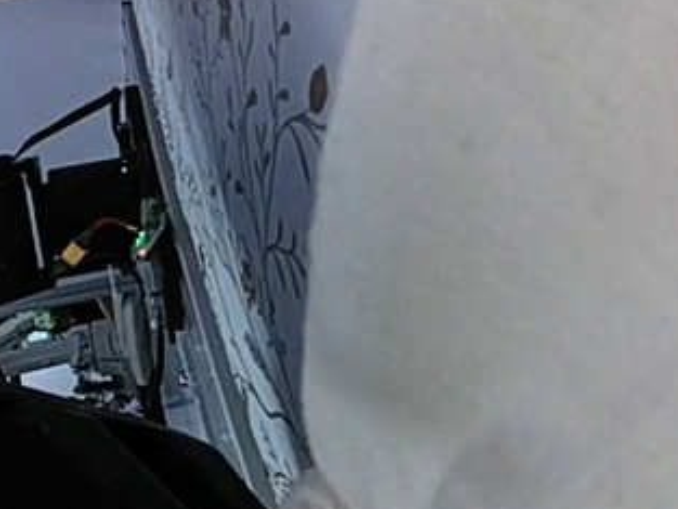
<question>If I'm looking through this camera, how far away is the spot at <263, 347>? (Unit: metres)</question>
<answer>That's 0.206 metres.</answer>
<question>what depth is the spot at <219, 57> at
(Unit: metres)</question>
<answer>Around 0.206 metres.</answer>
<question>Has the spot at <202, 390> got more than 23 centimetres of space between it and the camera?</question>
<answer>yep</answer>
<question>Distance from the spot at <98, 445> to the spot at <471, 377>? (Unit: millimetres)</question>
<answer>It comes to 67 millimetres.</answer>
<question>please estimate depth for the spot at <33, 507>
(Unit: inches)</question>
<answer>Roughly 4.3 inches.</answer>
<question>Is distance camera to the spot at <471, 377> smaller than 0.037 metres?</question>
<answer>nope</answer>
